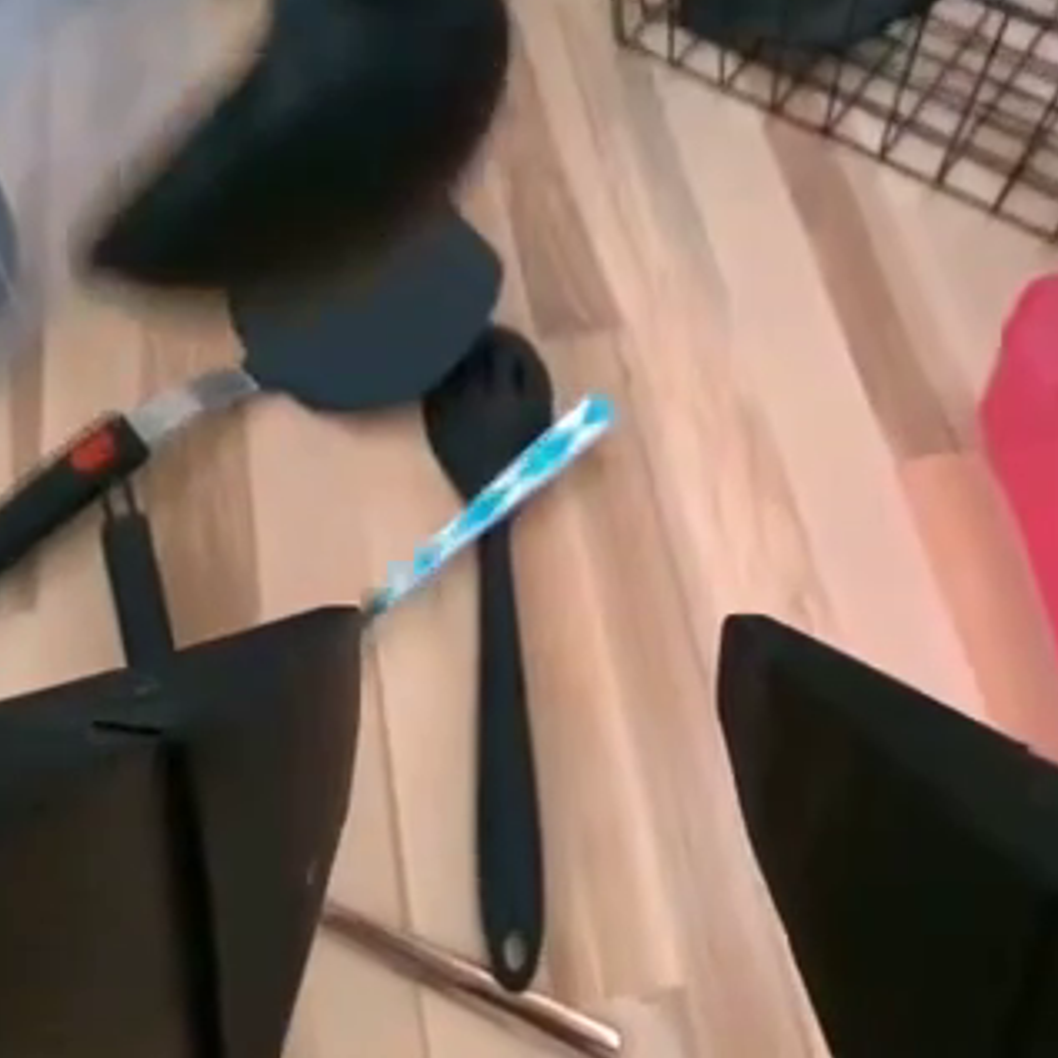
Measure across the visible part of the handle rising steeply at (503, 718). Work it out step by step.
Real span ≈ 16.8 cm
Opposite edges: (495, 525), (515, 989)
Span in pixels = √((515 − 495)² + (989 − 525)²) = 464 px
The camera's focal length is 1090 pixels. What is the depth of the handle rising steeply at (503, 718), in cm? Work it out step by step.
Distance from the camera = focal length × real span / span in pixels = 1090 × 16.8 / 464 = 39.5 cm
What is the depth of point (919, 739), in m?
0.076
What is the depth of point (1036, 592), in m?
0.415
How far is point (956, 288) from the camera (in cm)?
48.0
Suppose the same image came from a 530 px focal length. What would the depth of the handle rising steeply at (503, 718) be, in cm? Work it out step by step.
Distance from the camera = focal length × real span / span in pixels = 530 × 16.8 / 464 = 19.2 cm
